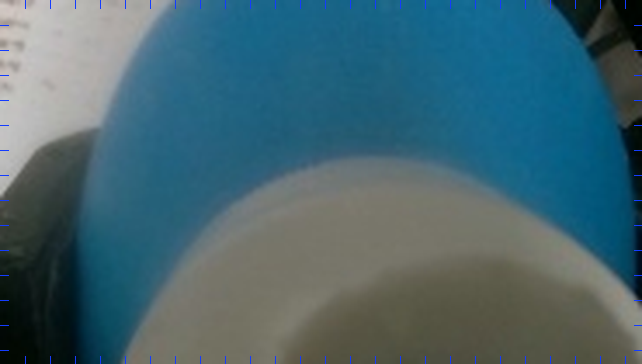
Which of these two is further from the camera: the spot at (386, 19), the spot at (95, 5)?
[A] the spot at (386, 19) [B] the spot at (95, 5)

[B]

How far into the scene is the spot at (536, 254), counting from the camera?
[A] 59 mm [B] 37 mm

[A]

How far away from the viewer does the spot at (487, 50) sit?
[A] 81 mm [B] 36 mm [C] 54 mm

[A]

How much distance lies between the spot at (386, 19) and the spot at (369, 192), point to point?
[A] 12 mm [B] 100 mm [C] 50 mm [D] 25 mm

[D]

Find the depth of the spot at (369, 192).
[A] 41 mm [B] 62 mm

[B]

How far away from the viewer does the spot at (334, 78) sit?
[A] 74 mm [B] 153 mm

[A]

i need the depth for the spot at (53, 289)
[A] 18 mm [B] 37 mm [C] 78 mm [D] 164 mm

[C]

